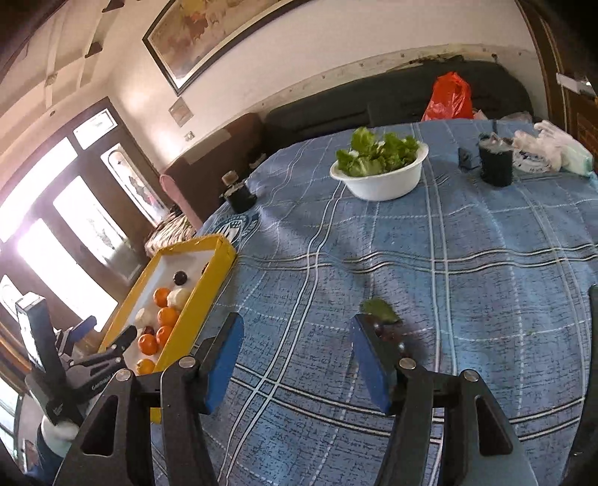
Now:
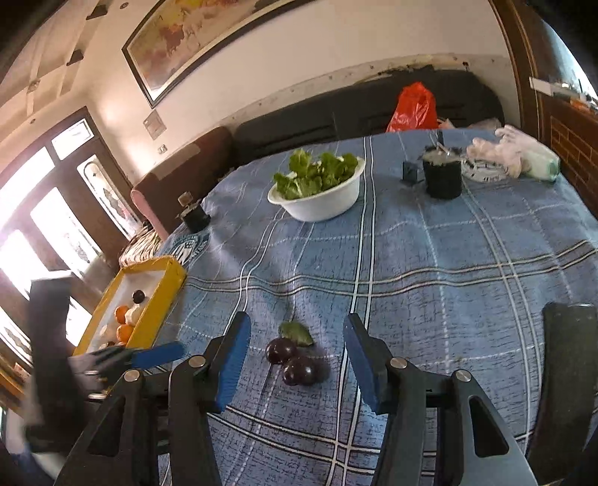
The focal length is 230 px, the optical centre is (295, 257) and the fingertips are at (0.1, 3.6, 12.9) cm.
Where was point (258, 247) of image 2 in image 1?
[321, 225]
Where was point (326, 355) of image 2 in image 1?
[417, 330]
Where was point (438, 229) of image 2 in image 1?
[500, 213]
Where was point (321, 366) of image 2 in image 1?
[411, 341]
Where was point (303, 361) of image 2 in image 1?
[396, 337]
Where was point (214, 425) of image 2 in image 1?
[287, 414]
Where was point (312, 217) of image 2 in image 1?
[377, 195]
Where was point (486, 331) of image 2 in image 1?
[548, 308]
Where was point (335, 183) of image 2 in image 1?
[400, 163]
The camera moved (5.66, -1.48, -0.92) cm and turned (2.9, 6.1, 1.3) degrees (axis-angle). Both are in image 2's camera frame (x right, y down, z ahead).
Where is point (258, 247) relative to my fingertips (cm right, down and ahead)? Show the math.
In image 1: (321, 225)
Lens distortion: small
With the camera's turn undone = (321, 225) rotated by (-2.9, -6.1, -1.3) degrees = (296, 237)
Parallax in x = 296 - 258 = 38 px
Pixels from centre = 296 - 295 = 1 px
Depth = (focal length · move right - pixels from centre · move ahead) / parallax = (230 · 5.66 - 1 · (-0.92)) / 38 = (1301.8 - (-0.92)) / 38 = 1302.72 / 38 = 34.3 cm
Right of the camera = (x - centre x) · depth / focal length = (258 - 295) · 34.3 / 230 = -5.5 cm
Down from the camera = (y - centre y) · depth / focal length = (247 - 257) · 34.3 / 230 = -1.5 cm
Offset = (right, down, depth) - fingertips = (-5.5, -1.5, 34.3) - (0.1, 3.6, 12.9) = (-5.6, -5.1, 21.4) cm
If I closed now, would that point be between the fingertips? no
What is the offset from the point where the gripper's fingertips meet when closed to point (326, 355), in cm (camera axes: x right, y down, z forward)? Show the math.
In image 1: (417, 330)
Lens distortion: too large to triangulate
Depth ≈ 17.6 cm
Right of the camera ≈ 2.5 cm
Down from the camera ≈ 8.0 cm
Offset = (right, down, depth) - fingertips = (2.5, 8.0, 17.6) - (0.1, 3.6, 12.9) = (2.4, 4.4, 4.7) cm
If I closed now, would that point be between the fingertips? no
